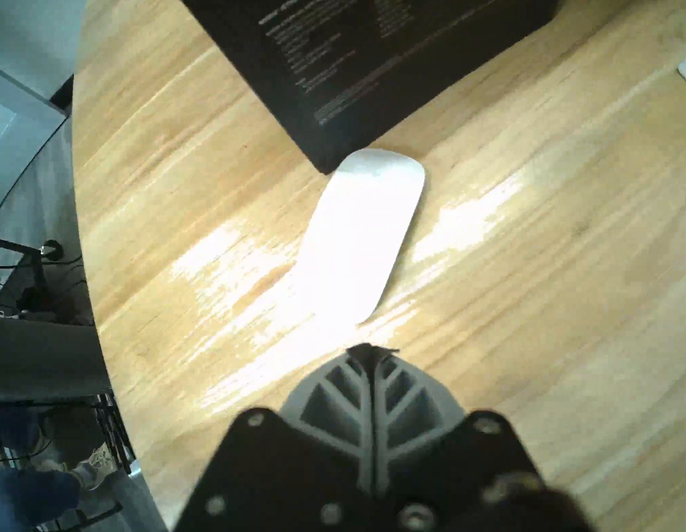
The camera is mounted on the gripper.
Which one is closer to the lens, the point at x=307, y=73 or the point at x=111, y=367, in this image? Answer in a sentence.

Of the point at x=307, y=73 and the point at x=111, y=367, the one in front from the camera's view is the point at x=307, y=73.

Measure how far the point at x=312, y=430 and the point at x=648, y=128 are from each other. Measure in inches. Answer in a sentence.

The Euclidean distance from the point at x=312, y=430 to the point at x=648, y=128 measures 10.2 inches.

Where along the depth axis is the point at x=507, y=246, counting from the camera? Measure in inches. Answer in a sentence.

From the lens, the point at x=507, y=246 is about 7.2 inches away.

